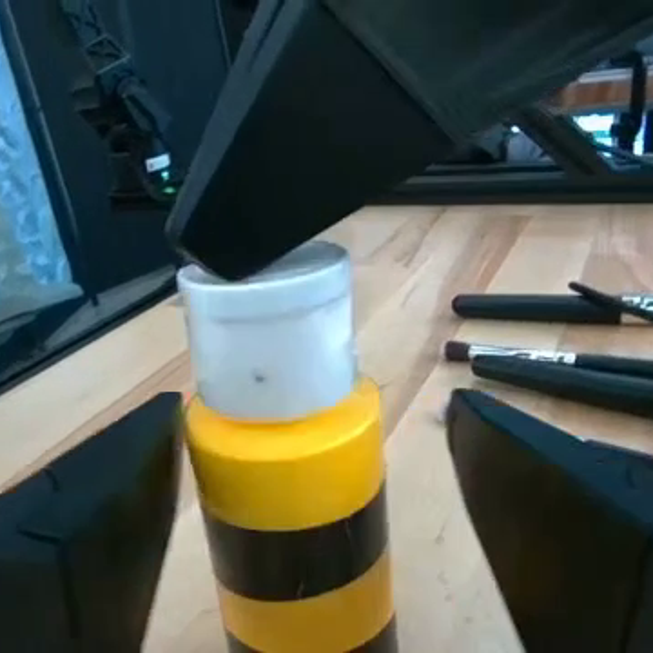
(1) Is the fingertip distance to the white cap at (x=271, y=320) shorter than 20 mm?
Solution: no
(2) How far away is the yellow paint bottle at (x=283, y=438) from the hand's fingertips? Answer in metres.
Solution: 0.027 m
